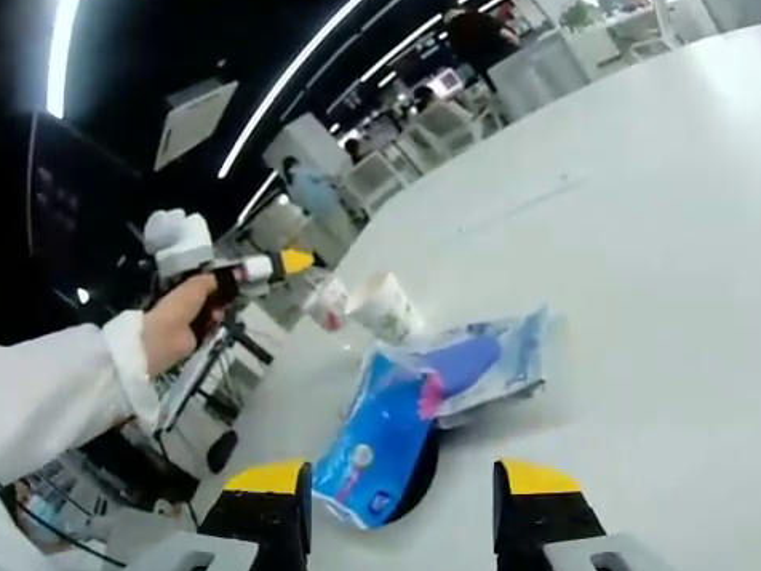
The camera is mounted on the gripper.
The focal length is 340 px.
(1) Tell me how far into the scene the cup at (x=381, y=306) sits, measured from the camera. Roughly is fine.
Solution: 39 cm.
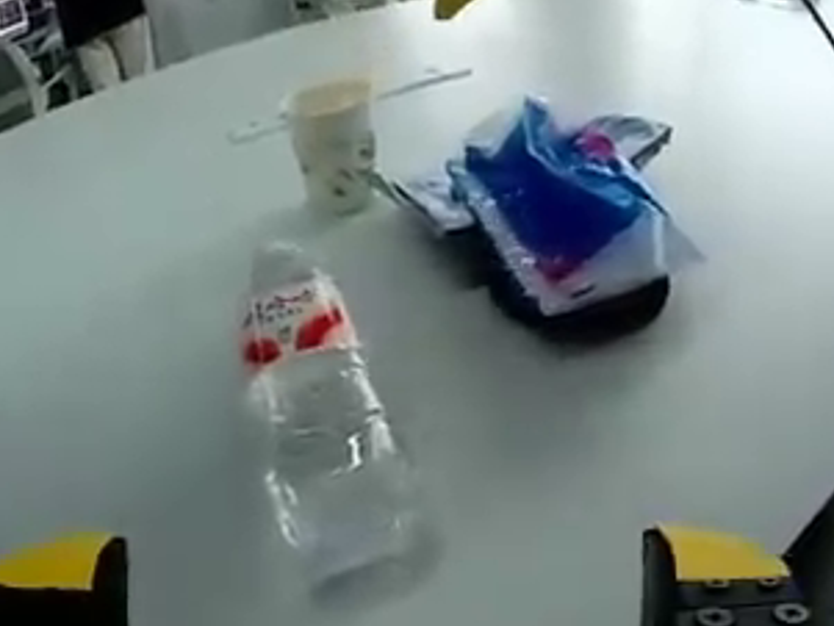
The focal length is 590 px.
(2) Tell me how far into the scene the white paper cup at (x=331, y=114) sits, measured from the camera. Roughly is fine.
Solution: 37 cm.
